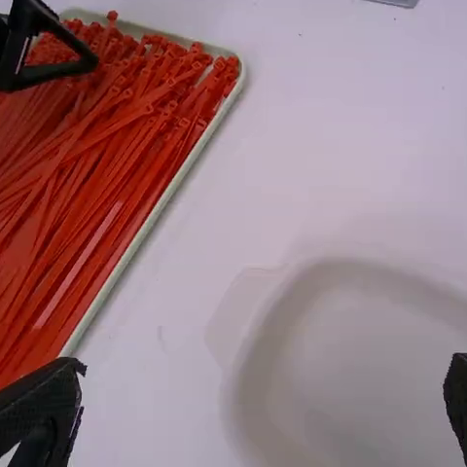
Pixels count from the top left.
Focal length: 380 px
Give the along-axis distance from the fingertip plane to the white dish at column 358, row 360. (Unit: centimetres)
11.2 centimetres
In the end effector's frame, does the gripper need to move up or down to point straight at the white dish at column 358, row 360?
down
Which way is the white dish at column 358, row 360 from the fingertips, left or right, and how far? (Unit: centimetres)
right by 5.9 centimetres
